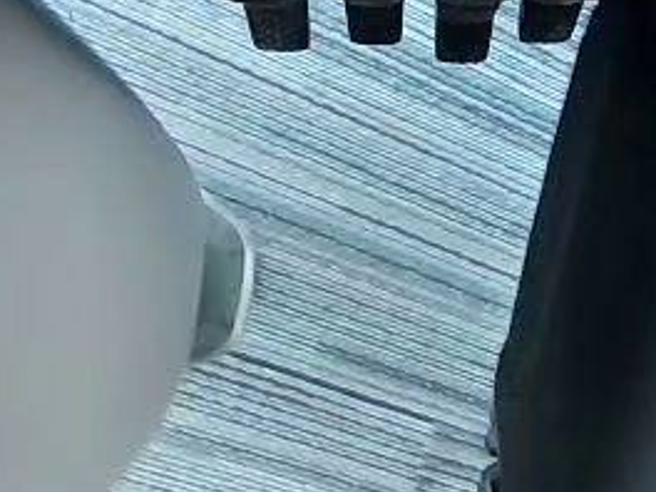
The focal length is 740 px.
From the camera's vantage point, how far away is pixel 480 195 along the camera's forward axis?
21.75 inches

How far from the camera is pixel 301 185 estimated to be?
0.527 m

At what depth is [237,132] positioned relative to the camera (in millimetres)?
518

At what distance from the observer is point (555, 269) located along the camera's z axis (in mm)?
59

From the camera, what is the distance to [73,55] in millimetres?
110

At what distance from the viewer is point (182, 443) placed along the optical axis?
1.669 feet

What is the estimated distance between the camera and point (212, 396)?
51.3 cm

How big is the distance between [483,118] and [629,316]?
1.718 feet

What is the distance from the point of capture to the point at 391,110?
1.771 feet

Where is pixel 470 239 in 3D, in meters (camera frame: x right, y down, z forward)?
(0.108, -0.005, 0.550)

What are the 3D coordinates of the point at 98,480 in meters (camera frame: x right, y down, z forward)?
(-0.038, 0.039, 0.134)

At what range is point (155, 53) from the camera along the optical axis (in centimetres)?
50.9

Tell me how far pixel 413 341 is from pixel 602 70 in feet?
1.626

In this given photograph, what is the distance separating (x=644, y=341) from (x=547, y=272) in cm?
1.3

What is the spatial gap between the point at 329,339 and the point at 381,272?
6.0 centimetres

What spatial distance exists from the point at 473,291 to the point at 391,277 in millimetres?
65

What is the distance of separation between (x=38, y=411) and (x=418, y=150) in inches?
18.39

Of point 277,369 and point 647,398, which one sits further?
point 277,369

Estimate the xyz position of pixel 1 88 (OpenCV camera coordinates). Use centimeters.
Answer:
(-3.7, -1.8, 8.8)
